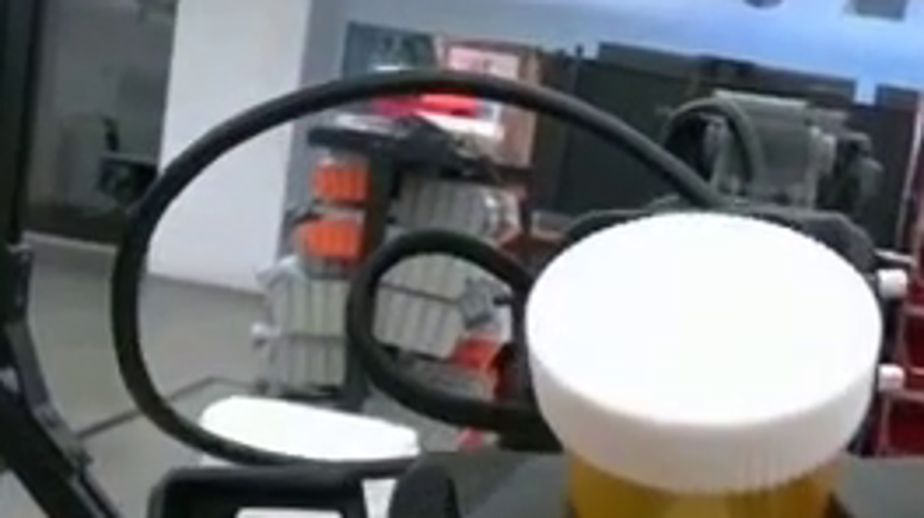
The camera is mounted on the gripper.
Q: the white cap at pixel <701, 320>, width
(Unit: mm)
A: 25mm
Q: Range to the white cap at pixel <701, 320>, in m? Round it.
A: 0.08m
